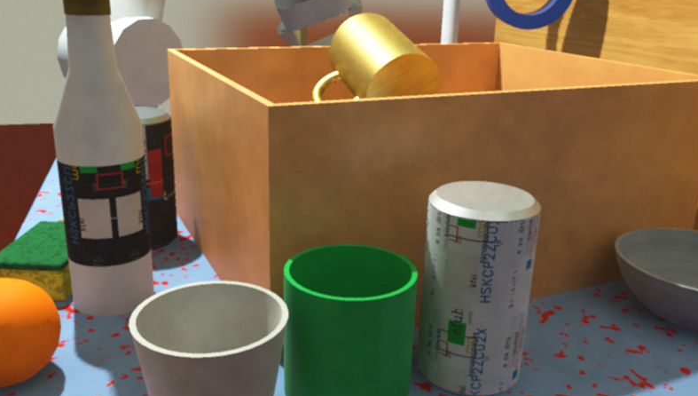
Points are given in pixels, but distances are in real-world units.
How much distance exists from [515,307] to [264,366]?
0.155 meters

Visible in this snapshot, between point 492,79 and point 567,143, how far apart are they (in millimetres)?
332

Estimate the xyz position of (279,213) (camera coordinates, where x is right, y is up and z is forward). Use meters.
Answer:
(-0.043, -0.010, 0.419)

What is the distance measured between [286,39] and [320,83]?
0.464m

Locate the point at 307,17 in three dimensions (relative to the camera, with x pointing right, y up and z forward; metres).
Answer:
(-0.065, 0.280, 1.040)

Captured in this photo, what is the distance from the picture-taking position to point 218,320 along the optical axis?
1.263 feet

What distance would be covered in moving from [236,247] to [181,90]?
190 millimetres

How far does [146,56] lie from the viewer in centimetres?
77.5

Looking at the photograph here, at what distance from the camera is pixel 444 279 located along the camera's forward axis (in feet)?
1.288

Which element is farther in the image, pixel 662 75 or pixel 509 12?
pixel 509 12

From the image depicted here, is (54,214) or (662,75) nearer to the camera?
(662,75)

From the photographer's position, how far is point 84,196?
18.28 inches

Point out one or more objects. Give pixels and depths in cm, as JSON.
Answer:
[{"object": "mug", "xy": [349, 334], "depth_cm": 36.3}, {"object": "bottle", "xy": [101, 167], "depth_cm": 45.9}, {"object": "can", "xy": [476, 286], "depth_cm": 38.4}]

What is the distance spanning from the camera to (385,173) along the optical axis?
0.444 meters

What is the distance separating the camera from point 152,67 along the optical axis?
0.785m

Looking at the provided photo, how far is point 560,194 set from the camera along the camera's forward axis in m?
0.519

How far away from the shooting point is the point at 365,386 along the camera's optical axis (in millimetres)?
375

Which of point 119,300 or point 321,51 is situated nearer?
point 119,300
